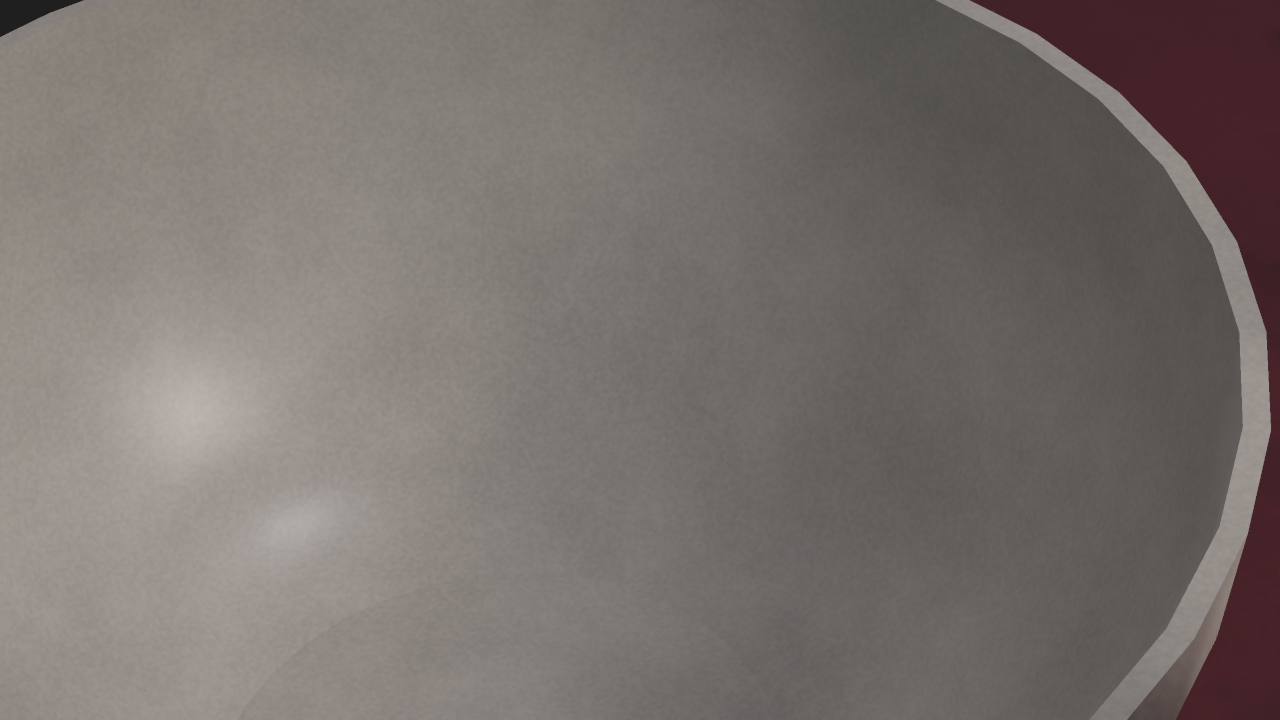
sensor-to-point (288, 445) distance ... 15.8 inches.
sensor-to-point (462, 138) distance ... 15.9 inches.
sensor-to-point (46, 184) distance ... 15.1 inches.
sensor-to-point (994, 2) distance ... 20.0 inches.
sensor-to-point (1226, 627) distance ... 15.2 inches.
sensor-to-point (595, 284) distance ... 16.0 inches.
